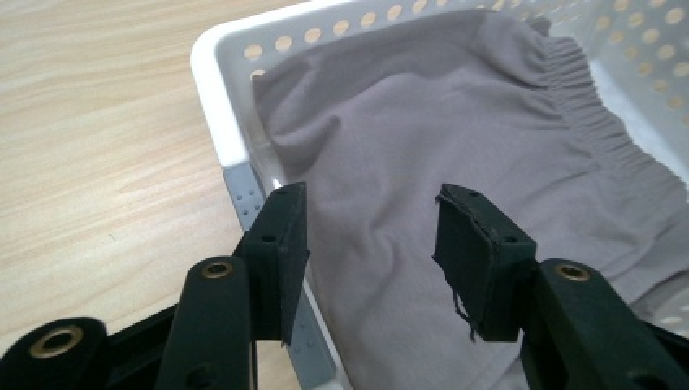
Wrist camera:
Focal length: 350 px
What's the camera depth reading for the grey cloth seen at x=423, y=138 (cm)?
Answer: Somewhere near 20.5 centimeters.
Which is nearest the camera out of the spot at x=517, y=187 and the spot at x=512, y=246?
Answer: The spot at x=512, y=246 is nearer the lens.
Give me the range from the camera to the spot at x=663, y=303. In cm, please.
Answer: 20.1 centimeters from the camera.
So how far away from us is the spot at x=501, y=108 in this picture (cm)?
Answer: Roughly 21.5 centimeters from the viewpoint.
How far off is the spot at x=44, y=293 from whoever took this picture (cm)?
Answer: Around 18.3 centimeters.
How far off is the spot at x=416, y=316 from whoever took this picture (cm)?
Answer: 16.8 centimeters.
